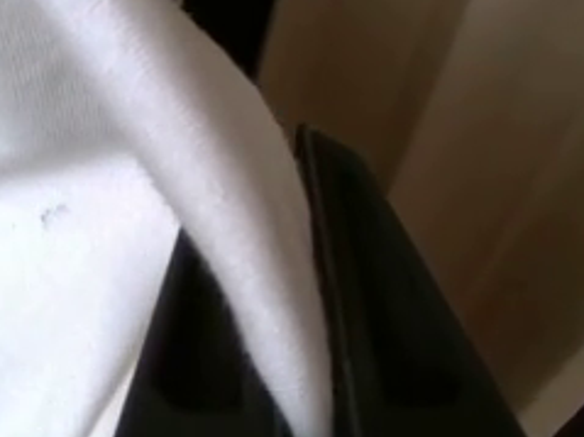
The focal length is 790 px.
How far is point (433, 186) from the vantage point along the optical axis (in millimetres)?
690

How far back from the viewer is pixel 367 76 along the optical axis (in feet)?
2.25

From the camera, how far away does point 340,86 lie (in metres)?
0.72

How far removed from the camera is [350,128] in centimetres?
73.8

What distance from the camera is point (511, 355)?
70.6 centimetres

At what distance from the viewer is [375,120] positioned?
707 millimetres
